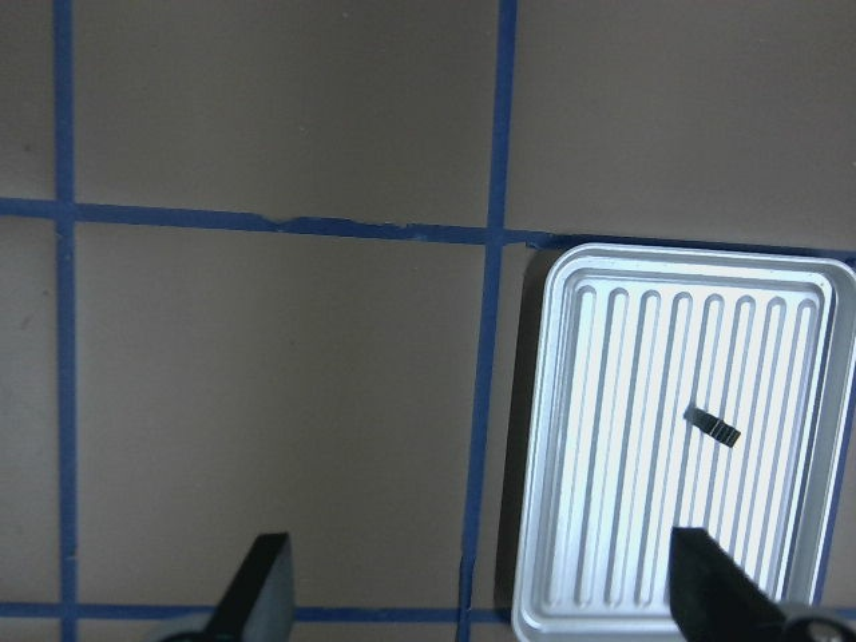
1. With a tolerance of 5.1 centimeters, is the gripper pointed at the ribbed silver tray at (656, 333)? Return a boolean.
False
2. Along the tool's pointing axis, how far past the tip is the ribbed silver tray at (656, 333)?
Approximately 0.224 meters.
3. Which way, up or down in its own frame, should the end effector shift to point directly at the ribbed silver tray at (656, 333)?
Up.
